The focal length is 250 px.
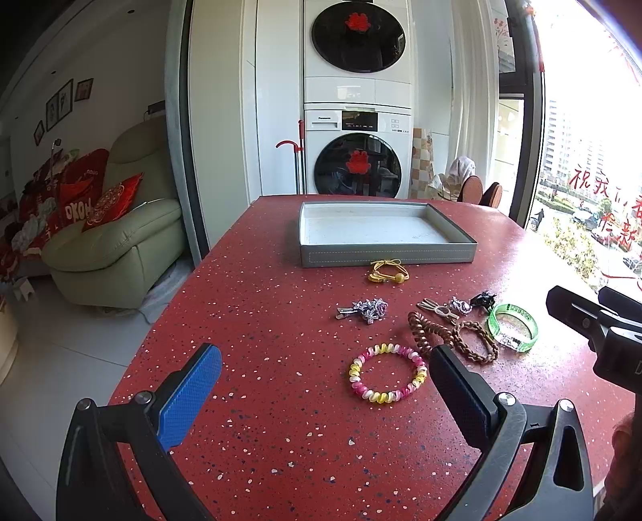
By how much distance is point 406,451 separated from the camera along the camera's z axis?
14.3 cm

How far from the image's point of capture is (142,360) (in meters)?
0.208

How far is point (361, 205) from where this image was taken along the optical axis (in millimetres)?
521

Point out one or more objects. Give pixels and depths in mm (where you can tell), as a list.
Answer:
- pink-yellow spiral bracelet (387, 373)
- green bangle (514, 327)
- yellow hair tie (388, 271)
- braided brown tie (478, 341)
- silver clip (367, 311): 263 mm
- sofa (116, 241): 707 mm

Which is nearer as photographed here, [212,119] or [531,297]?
[531,297]

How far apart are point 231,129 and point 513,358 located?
118.5 cm

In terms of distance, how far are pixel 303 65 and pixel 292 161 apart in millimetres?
573

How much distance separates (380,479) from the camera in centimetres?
12.6

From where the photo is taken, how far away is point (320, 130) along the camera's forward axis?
45.87 inches

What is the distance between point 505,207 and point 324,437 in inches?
67.60

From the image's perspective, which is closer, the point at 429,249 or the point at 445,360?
the point at 445,360

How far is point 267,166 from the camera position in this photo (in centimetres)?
129.0

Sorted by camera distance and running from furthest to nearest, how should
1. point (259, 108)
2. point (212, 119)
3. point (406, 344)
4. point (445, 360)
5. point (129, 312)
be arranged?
point (259, 108), point (129, 312), point (212, 119), point (406, 344), point (445, 360)

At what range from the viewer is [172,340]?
0.781ft

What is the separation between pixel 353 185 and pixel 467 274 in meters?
1.118

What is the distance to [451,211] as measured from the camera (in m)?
0.598

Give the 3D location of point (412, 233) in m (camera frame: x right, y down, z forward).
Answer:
(0.170, -0.078, 0.450)

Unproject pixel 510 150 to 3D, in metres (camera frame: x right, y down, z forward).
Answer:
(1.174, -0.781, 1.077)
